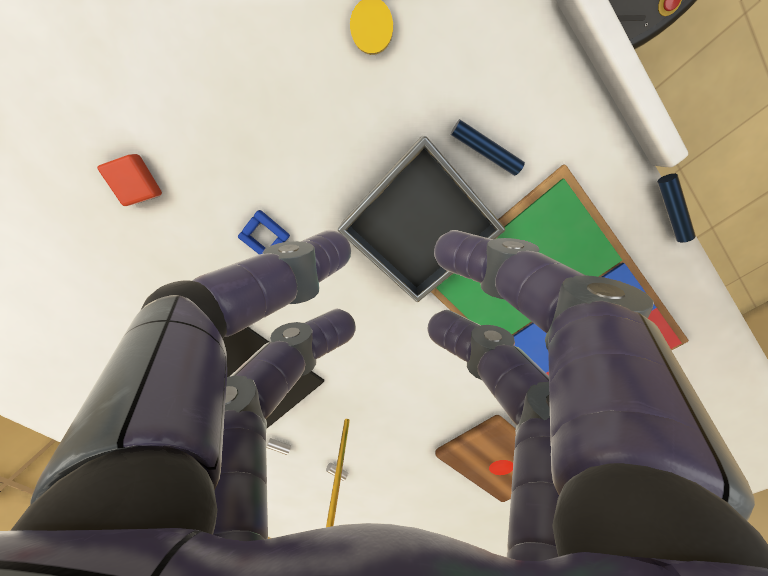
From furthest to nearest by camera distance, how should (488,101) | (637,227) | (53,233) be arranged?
(53,233) > (637,227) > (488,101)

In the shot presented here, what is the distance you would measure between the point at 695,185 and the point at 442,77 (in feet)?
4.42

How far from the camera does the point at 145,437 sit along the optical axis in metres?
0.04

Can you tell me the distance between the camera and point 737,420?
48.1 centimetres

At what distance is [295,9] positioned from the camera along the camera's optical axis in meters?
0.26

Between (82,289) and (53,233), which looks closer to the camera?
(53,233)

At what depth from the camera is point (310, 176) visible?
328 mm

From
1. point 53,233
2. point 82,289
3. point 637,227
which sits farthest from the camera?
point 82,289

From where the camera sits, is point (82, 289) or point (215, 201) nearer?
point (215, 201)

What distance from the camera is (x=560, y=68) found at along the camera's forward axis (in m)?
0.28

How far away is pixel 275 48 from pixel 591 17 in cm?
27.7

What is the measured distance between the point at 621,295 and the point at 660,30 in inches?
40.67

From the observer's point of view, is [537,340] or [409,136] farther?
[537,340]

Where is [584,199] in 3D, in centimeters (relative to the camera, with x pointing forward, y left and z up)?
(32.5, -21.8, 9.6)

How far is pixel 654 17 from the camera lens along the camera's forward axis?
0.68m

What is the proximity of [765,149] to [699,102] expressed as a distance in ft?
1.04

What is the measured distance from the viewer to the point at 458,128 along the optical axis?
0.29 meters

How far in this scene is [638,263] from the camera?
36.3 centimetres

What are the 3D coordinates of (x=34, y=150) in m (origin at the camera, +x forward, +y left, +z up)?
(0.325, 0.380, 0.149)

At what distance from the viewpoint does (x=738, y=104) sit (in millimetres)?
965

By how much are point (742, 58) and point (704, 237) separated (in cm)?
58.6

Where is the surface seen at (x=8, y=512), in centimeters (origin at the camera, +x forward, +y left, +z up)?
(128.3, 161.1, -96.3)

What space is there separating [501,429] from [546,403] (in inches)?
17.45
